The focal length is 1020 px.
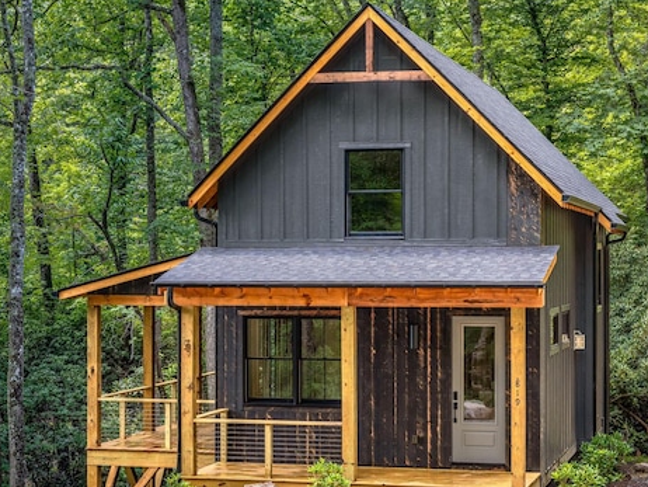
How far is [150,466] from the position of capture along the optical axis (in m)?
15.8

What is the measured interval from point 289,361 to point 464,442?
284 centimetres

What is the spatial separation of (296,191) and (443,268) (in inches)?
114

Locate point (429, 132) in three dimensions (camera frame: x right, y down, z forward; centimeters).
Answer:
(152, -159, 1465)

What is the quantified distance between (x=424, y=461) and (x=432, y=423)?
0.57 meters

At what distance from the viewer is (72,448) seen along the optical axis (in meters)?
22.5

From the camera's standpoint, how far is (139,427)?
2268 centimetres

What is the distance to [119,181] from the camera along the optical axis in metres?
27.0

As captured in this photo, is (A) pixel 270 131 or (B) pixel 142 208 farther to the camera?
(B) pixel 142 208

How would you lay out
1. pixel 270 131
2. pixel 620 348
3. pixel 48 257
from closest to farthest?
pixel 270 131 < pixel 620 348 < pixel 48 257

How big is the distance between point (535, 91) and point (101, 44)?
1173cm

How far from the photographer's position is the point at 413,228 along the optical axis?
48.4 feet

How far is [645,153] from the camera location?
25.6m

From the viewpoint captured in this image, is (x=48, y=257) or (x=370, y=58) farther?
(x=48, y=257)

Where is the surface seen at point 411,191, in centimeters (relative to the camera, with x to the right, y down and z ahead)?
(127, -75, 1471)

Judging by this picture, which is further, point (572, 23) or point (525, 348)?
point (572, 23)

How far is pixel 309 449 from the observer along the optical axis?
1475 centimetres

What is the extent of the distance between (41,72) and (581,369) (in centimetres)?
1555

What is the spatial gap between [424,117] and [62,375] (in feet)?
39.9

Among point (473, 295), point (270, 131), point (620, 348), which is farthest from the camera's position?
point (620, 348)

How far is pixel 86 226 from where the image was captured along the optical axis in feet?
94.9

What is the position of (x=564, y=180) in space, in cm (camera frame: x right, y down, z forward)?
(363, -95, 1530)

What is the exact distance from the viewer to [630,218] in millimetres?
27683
